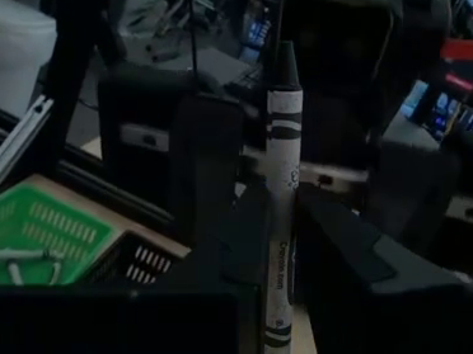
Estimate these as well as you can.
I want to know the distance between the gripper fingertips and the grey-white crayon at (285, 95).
1.1 inches

